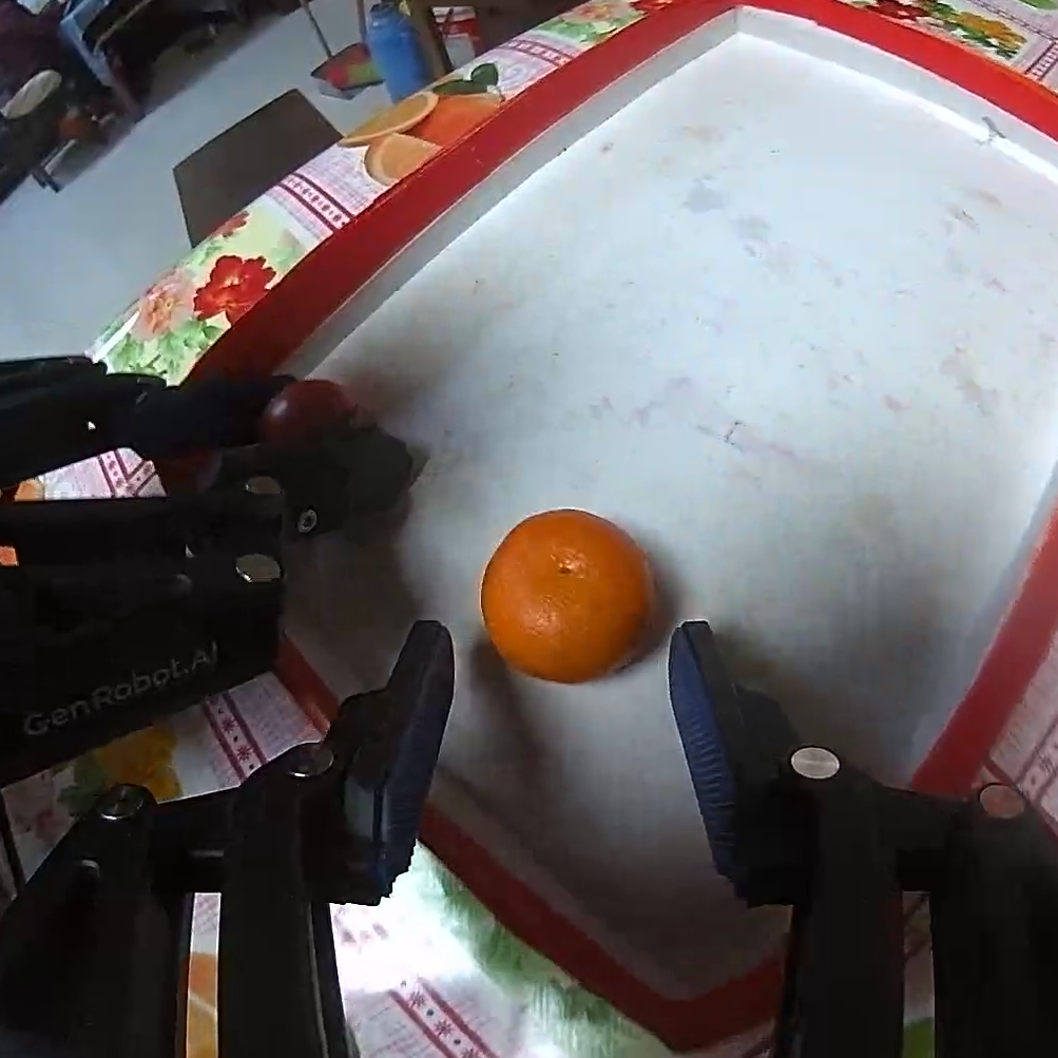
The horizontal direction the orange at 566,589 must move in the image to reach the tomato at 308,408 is left.
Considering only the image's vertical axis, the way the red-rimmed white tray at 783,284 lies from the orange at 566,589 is up.
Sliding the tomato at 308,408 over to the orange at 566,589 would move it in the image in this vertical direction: down.
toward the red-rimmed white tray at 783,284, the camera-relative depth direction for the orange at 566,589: farther
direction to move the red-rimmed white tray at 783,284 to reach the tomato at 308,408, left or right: left
